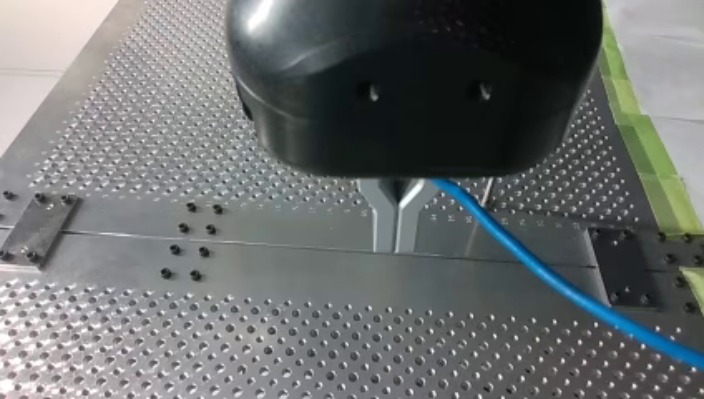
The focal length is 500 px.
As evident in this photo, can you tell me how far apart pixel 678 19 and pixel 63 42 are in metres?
1.049

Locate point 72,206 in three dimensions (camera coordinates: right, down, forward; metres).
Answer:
(-0.321, -0.009, 0.570)

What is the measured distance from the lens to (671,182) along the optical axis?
619mm

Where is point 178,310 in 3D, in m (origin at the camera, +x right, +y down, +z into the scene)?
(-0.174, 0.092, 0.491)

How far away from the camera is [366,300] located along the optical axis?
0.504 metres

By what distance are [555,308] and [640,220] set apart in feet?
0.564

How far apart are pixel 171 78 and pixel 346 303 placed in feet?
1.478

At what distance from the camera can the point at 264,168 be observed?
2.036 feet

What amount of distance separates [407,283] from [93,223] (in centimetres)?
35.0

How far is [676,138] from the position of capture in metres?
0.673

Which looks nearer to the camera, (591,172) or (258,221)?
(258,221)

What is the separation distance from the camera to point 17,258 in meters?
0.523

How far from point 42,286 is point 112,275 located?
6.6 cm

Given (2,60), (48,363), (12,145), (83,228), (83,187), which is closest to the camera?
(48,363)

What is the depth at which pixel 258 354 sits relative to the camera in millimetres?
463

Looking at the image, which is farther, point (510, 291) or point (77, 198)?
point (77, 198)

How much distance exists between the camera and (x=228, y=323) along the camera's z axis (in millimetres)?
484

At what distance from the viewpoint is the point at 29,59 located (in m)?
0.779

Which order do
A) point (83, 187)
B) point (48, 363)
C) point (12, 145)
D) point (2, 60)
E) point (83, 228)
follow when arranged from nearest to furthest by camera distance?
point (48, 363), point (83, 228), point (83, 187), point (12, 145), point (2, 60)

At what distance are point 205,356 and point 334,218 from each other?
0.201 meters

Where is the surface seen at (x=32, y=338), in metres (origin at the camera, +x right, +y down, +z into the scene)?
(-0.302, 0.114, 0.469)

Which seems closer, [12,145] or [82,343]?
[82,343]

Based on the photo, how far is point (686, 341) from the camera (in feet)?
1.578
